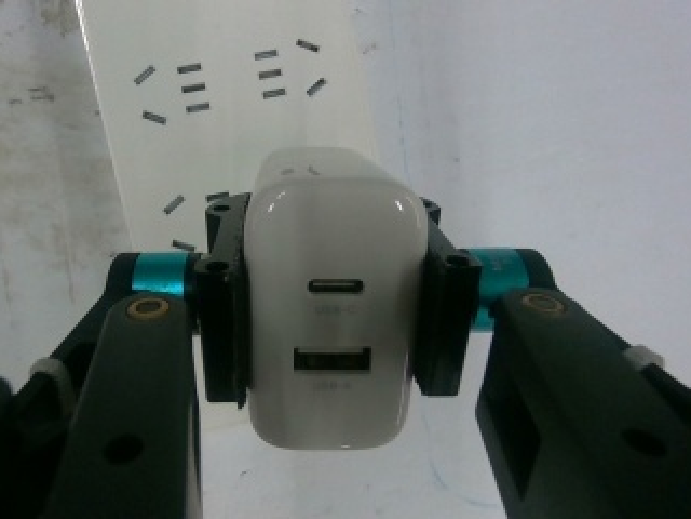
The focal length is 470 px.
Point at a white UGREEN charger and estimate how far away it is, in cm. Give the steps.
Position in the image: (335, 219)
Opposite edges: (251, 298), (417, 298)
Span in the image = 417 - 251 = 166 px
Physical span ~ 3.1 cm
Distance = focal length * physical span / span in the image = 470 * 3.1 / 166 = 8.8 cm
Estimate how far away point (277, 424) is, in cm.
9.5
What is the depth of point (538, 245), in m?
0.198
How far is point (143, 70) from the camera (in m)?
0.148
